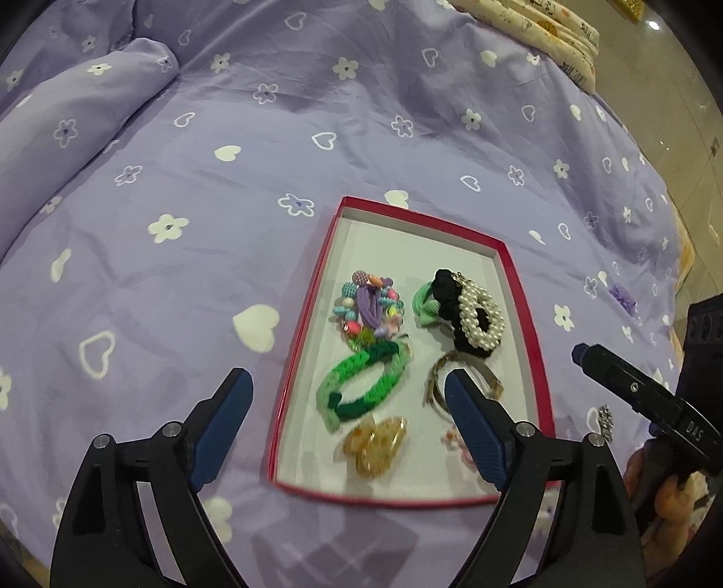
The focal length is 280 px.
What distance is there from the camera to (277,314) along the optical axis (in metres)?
0.22

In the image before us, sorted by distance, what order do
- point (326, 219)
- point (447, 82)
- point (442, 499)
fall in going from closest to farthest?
point (442, 499)
point (326, 219)
point (447, 82)

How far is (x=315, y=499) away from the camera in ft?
0.45

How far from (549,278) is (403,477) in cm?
34.3

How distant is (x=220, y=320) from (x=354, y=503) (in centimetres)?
16.1

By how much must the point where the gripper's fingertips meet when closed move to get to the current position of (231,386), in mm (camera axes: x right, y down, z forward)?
(-42, -3, -39)

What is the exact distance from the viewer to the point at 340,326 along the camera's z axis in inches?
8.91

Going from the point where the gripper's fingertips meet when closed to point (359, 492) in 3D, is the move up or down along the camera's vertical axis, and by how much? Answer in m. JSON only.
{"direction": "down", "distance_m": 0.091}

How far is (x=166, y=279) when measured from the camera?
20.4cm

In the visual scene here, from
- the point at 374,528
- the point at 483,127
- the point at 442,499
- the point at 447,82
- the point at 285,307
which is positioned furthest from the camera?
the point at 483,127

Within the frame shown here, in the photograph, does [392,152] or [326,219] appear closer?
[326,219]

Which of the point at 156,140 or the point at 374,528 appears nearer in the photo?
the point at 374,528

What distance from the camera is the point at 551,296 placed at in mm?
313

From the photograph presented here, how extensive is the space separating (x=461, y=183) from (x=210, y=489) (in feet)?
1.56

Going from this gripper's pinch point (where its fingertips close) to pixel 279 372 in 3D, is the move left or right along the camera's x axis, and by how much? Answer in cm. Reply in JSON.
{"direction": "left", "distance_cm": 4.9}

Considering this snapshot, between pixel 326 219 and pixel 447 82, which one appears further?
pixel 447 82

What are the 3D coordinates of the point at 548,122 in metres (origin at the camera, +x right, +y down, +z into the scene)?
(0.418, -0.366, 0.385)

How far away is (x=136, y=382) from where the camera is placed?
147 millimetres

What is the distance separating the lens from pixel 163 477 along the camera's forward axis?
0.159 ft

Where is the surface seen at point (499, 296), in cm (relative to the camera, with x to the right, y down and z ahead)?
(17.3, -0.1, 28.8)

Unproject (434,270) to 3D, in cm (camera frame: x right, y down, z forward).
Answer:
(9.3, -2.9, 29.2)

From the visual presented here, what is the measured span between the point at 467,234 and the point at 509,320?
11.7 centimetres

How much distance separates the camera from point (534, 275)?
32.8cm

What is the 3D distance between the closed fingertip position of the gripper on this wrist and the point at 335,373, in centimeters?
6.4

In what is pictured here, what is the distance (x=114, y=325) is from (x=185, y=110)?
0.40 meters

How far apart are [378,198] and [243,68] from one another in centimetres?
35.3

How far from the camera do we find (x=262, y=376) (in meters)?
0.18
